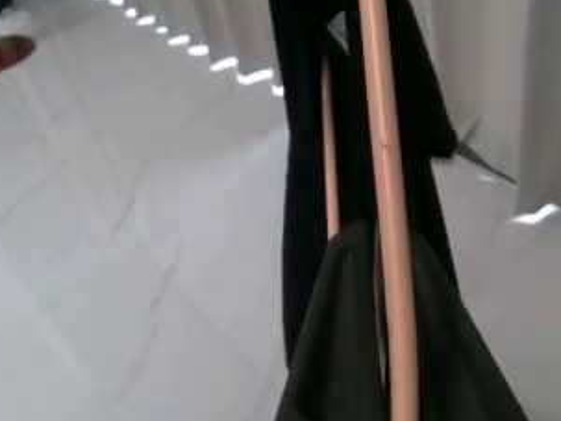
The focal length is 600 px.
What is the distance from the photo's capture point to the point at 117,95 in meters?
2.46

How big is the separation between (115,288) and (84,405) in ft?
1.18

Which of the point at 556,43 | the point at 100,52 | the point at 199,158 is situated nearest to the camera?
the point at 556,43

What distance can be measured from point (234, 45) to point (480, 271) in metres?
1.36

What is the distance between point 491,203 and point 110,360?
1.09 meters

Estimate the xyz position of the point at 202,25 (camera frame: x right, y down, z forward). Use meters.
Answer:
(-0.305, -0.738, 2.484)

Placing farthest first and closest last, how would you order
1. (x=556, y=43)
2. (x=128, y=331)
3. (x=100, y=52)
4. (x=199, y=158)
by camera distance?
(x=100, y=52) > (x=199, y=158) > (x=128, y=331) > (x=556, y=43)

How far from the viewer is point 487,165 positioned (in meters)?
1.72

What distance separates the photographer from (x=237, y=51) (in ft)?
7.75

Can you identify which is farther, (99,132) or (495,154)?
(99,132)

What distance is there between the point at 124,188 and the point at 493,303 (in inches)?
47.60

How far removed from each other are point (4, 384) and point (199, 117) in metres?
1.13

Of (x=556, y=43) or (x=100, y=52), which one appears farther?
(x=100, y=52)

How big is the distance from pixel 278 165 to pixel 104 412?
0.91m

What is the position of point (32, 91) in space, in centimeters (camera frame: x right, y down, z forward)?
(-103.7, -49.3, 263.0)

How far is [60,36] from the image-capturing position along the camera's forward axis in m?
3.00

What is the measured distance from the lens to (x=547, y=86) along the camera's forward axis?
4.384 feet

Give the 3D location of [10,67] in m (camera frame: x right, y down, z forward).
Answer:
(-1.216, -0.640, 2.842)

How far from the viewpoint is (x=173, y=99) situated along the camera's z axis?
2.35 meters

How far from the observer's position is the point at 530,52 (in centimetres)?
129.6

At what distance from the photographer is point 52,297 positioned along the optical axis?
1680mm

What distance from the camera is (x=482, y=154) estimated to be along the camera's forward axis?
173.6 centimetres

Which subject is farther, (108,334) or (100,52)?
(100,52)
